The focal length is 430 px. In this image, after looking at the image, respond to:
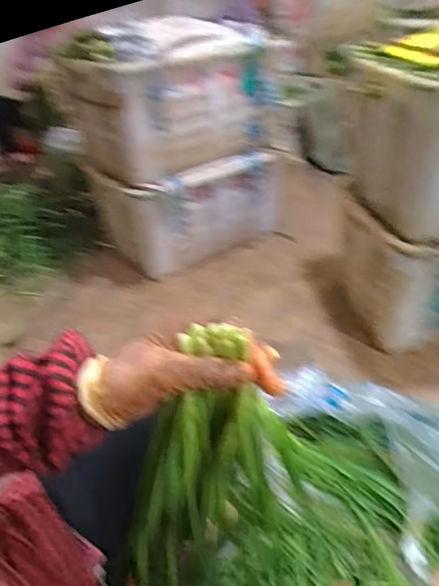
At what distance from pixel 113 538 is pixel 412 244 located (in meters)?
0.862

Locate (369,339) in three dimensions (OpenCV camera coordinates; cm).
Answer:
(44.2, 13.7, 127.7)

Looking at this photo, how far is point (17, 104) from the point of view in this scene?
8.093 feet

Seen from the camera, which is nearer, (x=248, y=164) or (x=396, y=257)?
(x=396, y=257)

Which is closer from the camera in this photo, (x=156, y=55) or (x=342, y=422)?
(x=342, y=422)

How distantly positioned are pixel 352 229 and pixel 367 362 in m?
0.376

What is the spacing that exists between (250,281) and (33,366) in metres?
1.299

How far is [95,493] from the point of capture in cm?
48.4

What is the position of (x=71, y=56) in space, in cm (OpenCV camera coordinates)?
(-45.6, -72.8, 133.9)

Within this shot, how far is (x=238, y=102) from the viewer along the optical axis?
131.3 centimetres

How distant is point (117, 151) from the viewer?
4.278 feet

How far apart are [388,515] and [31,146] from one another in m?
2.419

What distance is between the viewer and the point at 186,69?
1160mm

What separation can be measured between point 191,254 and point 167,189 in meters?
0.300

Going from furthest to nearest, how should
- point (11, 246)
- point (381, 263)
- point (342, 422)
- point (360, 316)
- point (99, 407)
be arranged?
1. point (11, 246)
2. point (360, 316)
3. point (381, 263)
4. point (342, 422)
5. point (99, 407)

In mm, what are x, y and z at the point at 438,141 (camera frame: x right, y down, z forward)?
(437, -301, 868)

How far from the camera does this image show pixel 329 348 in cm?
128.0

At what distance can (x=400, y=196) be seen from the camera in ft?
3.520

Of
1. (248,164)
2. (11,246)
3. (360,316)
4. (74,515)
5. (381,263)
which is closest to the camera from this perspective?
(74,515)

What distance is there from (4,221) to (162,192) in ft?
2.859

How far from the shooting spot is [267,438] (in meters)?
0.368

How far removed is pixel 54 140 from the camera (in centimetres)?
196.0

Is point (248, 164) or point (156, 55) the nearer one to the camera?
point (156, 55)
